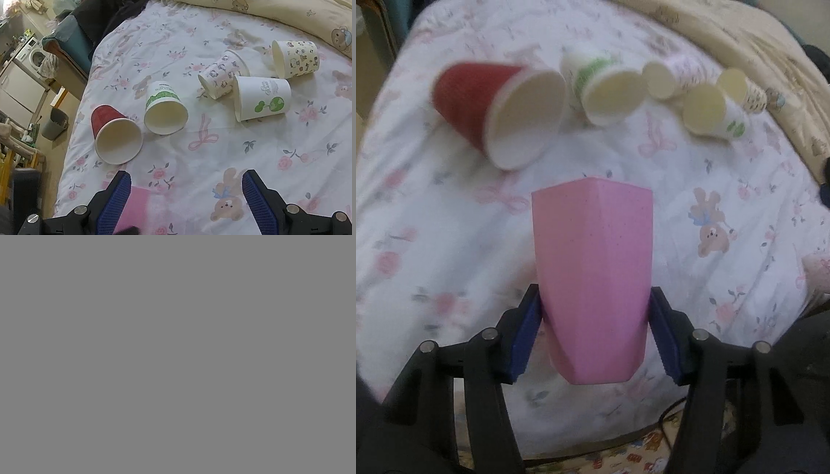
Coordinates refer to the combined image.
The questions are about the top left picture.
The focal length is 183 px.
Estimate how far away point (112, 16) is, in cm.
80.3
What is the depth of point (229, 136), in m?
0.28
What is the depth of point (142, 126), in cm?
35.0
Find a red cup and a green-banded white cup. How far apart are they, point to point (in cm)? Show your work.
Red cup: at (113, 132), depth ≈ 28.1 cm
Green-banded white cup: at (165, 112), depth ≈ 28.7 cm
Offset across the image ≈ 9.2 cm
Depth offset = 28.7 − 28.1 = 0.6 cm
Total distance = √(offset across the image² + depth offset²) = √(9.2² + 0.6²) = 9.2 cm
